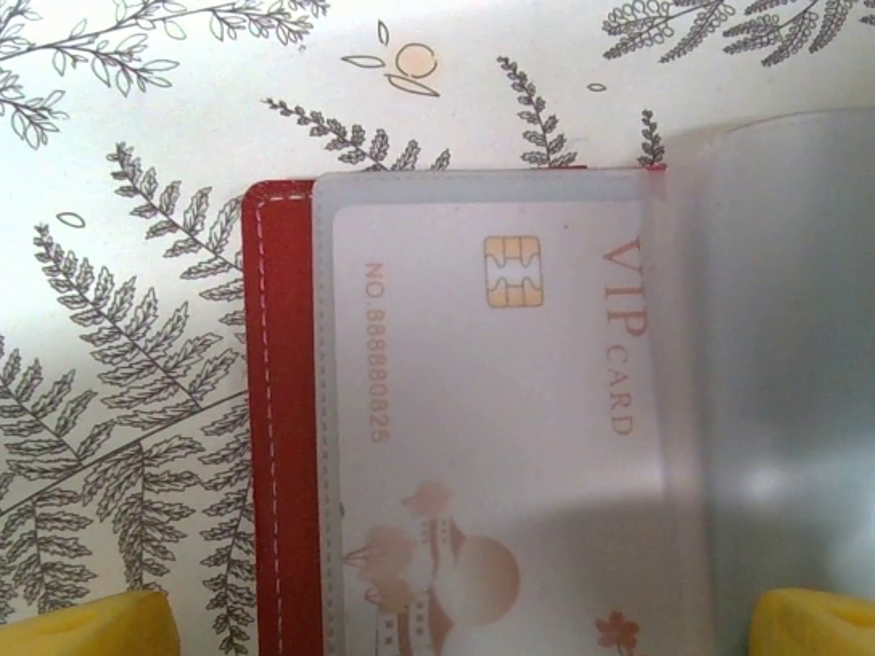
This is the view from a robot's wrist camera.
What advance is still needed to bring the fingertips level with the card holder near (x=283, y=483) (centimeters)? 1.0
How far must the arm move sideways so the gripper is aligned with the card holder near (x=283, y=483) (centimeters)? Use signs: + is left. 3.1
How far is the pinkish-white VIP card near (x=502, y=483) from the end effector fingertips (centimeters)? 2.0
